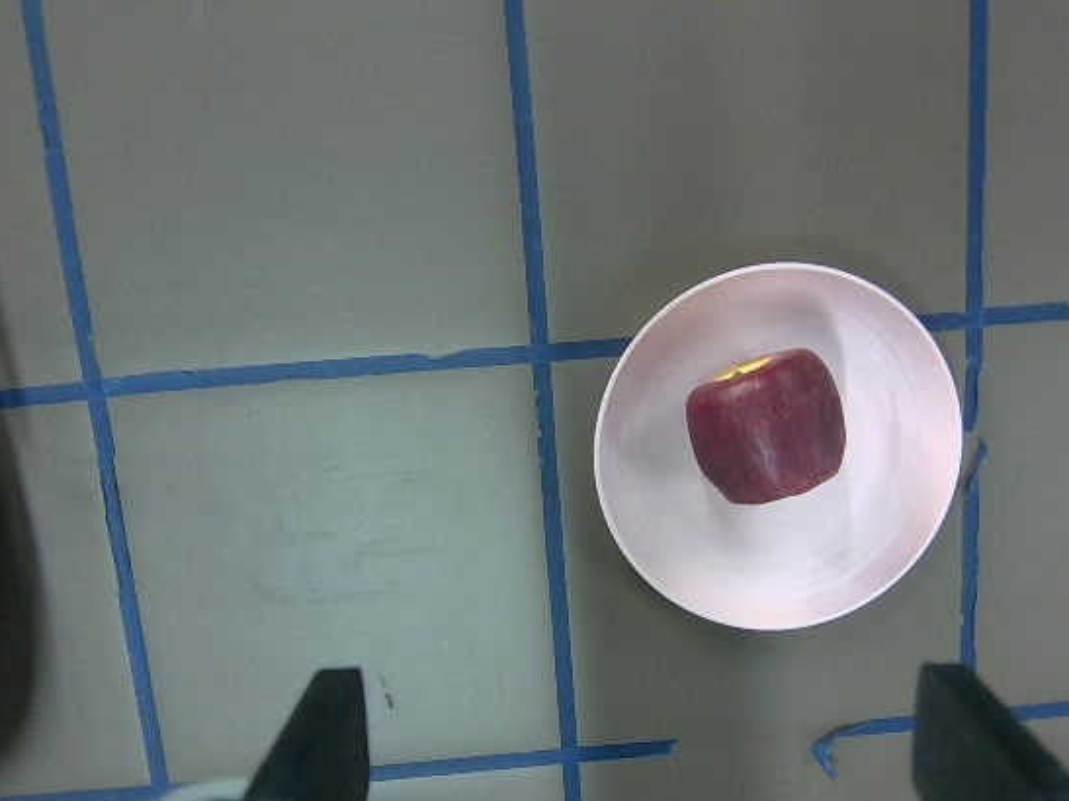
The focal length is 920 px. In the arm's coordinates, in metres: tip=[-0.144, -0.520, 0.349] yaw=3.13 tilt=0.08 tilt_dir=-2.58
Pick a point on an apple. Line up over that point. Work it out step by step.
Apple: at (770, 422)
Going straight down, the gripper lands at: (567, 433)
Offset right in the picture ≈ 0.092 m
Offset up in the picture ≈ 0.013 m
Picture right, in the arm's axes = (cos(yaw), sin(yaw)) = (cos(3.13), sin(3.13)) = (-1.000, 0.012)
Picture up, in the arm's axes = (-sin(yaw), cos(yaw)) = (-0.012, -1.000)
Move = offset right × picture right + offset up × picture up = 0.092 × (-1.000, 0.012) + 0.013 × (-0.012, -1.000) = (-0.092, -0.012) m
Goal = tip + move = (-0.144, -0.520) + (-0.092, -0.012) = (-0.236, -0.532) m
Length of the move = √((-0.092)² + (-0.012)²) = 0.093 m
Lined up before moving (within 0.02 m)? 0.093 ≥ 0.02, so no
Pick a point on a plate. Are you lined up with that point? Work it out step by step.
Plate: at (870, 530)
Going straight down, the gripper lands at: (567, 433)
Offset right in the picture ≈ 0.170 m
Offset up in the picture ≈ -0.058 m
Picture right, in the arm's axes = (cos(yaw), sin(yaw)) = (cos(3.13), sin(3.13)) = (-1.000, 0.012)
Picture up, in the arm's axes = (-sin(yaw), cos(yaw)) = (-0.012, -1.000)
Move = offset right × picture right + offset up × picture up = 0.170 × (-1.000, 0.012) + (-0.058) × (-0.012, -1.000) = (-0.169, 0.060) m
Goal = tip + move = (-0.144, -0.520) + (-0.169, 0.060) = (-0.313, -0.460) m
Length of the move = √((-0.169)² + 0.060²) = 0.179 m
Lined up (within 0.02 m)? 0.179 ≥ 0.02, so no
